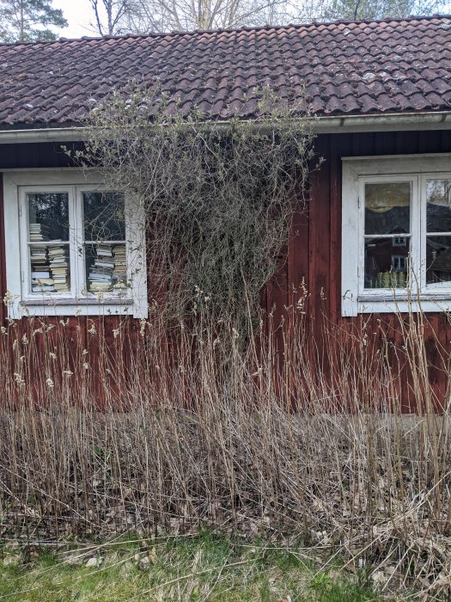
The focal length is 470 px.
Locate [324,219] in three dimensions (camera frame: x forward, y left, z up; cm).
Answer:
(502, -105, 86)

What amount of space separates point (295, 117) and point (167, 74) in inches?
90.3

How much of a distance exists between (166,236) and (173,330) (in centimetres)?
99

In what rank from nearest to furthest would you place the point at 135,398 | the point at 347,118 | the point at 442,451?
the point at 442,451
the point at 135,398
the point at 347,118

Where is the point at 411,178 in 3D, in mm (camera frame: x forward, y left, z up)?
(4906, -1934, 1270)

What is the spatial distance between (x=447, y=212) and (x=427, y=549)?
11.5 feet

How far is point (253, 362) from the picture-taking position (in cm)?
436

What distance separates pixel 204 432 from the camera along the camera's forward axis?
323cm

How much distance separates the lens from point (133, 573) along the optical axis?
8.96 ft

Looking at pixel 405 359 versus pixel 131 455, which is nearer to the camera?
pixel 131 455

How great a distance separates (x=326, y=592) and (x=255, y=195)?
3.50 m

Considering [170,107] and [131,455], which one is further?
[170,107]

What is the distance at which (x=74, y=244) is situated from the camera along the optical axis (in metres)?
5.21

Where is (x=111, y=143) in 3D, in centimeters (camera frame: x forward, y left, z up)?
(459, 111, 153)

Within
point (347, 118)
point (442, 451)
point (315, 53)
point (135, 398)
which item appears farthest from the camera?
point (315, 53)

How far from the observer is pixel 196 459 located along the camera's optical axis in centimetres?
332

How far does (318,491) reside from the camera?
9.82ft

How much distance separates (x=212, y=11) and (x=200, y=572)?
17.1m

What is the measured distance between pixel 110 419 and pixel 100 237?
2376 mm

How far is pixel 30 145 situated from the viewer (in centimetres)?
514

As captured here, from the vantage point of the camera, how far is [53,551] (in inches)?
115

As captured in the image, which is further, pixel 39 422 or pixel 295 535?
pixel 39 422

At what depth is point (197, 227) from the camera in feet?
15.8
